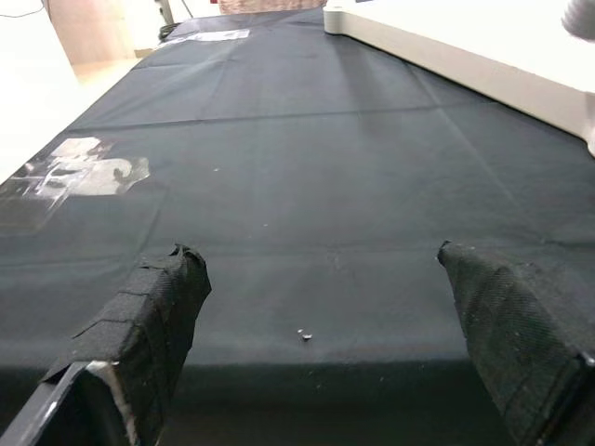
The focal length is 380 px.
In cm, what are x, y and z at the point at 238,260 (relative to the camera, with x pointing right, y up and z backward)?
(-3.8, -2.2, -23.4)

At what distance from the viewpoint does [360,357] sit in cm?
17.9

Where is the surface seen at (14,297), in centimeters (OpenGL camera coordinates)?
(-17.1, -4.3, -22.4)

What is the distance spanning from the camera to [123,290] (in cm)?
7.5

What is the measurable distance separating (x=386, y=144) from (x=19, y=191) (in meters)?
0.319

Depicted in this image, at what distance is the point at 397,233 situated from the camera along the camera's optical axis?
0.795 feet

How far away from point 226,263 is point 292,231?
48mm

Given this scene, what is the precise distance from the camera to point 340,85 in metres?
0.454

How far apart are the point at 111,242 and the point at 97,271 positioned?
2.8 centimetres

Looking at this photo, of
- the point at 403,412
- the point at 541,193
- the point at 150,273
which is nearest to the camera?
the point at 150,273

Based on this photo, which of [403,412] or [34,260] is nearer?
[403,412]

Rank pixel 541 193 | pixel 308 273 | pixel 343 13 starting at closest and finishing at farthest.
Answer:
pixel 308 273, pixel 541 193, pixel 343 13

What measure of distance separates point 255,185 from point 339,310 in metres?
0.139

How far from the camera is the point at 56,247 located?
0.847 feet

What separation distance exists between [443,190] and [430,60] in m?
0.270

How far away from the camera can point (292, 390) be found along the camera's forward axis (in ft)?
0.573

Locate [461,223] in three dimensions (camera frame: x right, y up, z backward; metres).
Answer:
(0.106, 0.001, -0.244)

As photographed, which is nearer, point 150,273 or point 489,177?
point 150,273

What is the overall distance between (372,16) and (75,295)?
569 mm

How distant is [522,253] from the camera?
21.9cm

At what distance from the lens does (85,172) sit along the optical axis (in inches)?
13.26

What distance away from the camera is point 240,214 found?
0.272 meters

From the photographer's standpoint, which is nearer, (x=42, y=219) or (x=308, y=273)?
(x=308, y=273)
